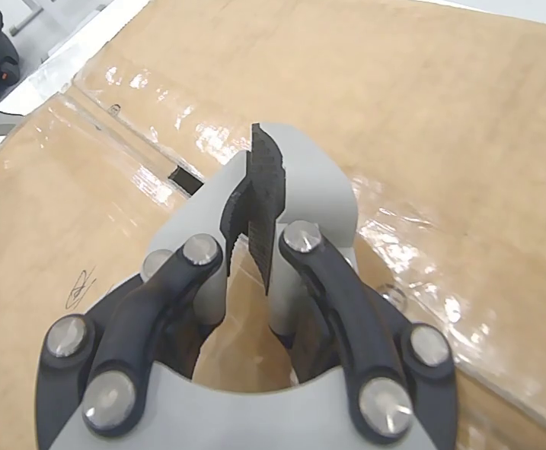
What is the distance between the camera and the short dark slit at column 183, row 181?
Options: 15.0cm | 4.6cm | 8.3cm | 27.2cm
15.0cm

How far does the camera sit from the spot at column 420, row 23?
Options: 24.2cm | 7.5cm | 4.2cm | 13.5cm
13.5cm

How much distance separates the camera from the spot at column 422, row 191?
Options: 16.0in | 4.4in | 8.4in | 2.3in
4.4in

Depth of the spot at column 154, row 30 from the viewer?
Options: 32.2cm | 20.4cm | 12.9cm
20.4cm

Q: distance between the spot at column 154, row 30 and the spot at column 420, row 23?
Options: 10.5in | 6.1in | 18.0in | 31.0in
6.1in

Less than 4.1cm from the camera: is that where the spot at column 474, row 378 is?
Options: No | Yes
No

